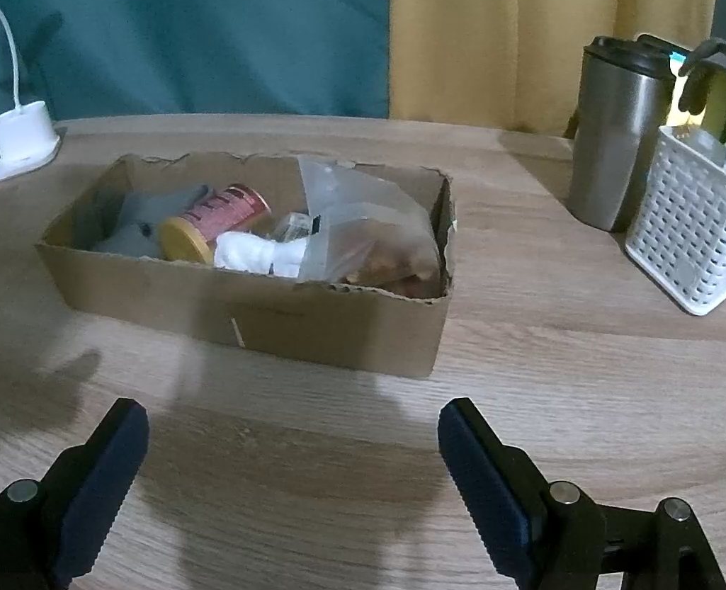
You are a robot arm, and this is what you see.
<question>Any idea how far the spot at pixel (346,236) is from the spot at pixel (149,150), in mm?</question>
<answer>About 409 millimeters, straight-line.</answer>
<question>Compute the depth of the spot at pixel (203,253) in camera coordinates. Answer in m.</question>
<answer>It's roughly 0.249 meters from the lens.</answer>
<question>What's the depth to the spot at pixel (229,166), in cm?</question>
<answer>Roughly 30.2 centimeters.</answer>
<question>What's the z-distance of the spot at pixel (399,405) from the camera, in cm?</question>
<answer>Depth: 23.3 centimeters.</answer>
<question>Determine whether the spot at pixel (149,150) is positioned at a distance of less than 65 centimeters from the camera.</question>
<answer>Yes</answer>
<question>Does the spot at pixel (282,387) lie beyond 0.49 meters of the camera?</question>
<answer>No</answer>
